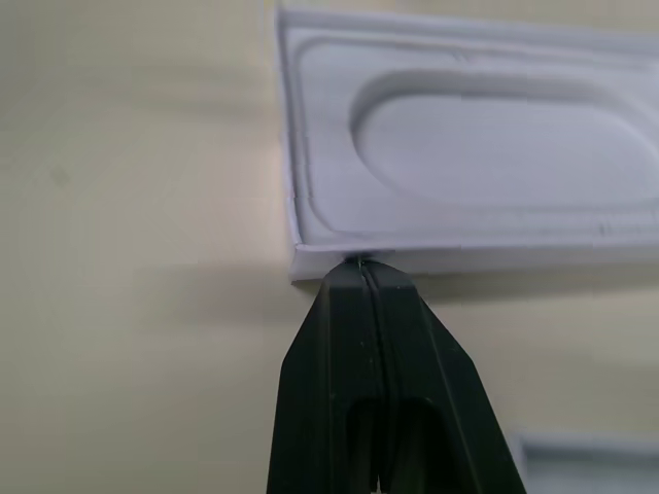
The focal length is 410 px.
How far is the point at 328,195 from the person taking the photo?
104 millimetres

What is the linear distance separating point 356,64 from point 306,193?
0.054m

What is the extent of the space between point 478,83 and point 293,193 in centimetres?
8.5

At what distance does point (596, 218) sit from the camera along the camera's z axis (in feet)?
0.374

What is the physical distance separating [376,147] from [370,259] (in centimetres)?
4.2

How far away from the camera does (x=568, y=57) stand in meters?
0.155

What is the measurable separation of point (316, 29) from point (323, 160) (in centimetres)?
5.4

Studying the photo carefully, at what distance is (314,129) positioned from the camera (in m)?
0.115

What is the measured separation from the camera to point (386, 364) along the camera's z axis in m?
0.061

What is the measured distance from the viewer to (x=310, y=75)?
12.4cm

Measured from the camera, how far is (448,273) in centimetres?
10.8

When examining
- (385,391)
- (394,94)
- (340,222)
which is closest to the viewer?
(385,391)

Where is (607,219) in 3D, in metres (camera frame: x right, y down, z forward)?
(0.081, -0.008, 0.115)

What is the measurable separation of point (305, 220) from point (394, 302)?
0.118 feet

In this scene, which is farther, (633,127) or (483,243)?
(633,127)

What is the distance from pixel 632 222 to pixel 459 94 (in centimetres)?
6.8

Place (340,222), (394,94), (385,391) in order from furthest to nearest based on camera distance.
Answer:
(394,94) > (340,222) > (385,391)

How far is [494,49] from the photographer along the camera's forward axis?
0.500 ft

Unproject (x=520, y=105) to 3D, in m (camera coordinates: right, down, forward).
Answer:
(0.071, -0.051, 0.146)

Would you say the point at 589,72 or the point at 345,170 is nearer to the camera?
the point at 345,170

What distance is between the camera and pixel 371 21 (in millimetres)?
138

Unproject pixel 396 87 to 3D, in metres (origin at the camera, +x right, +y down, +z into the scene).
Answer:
(0.024, -0.053, 0.135)
